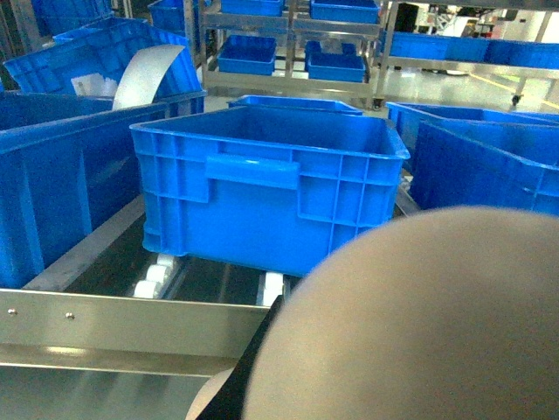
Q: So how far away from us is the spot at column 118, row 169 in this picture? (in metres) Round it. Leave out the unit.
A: 0.53
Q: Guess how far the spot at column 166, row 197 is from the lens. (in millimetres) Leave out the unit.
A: 421
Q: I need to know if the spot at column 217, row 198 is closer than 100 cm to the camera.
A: Yes
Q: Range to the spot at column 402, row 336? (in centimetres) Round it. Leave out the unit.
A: 6
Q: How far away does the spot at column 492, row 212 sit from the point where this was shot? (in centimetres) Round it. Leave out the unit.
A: 7
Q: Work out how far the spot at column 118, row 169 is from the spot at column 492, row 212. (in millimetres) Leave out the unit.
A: 548
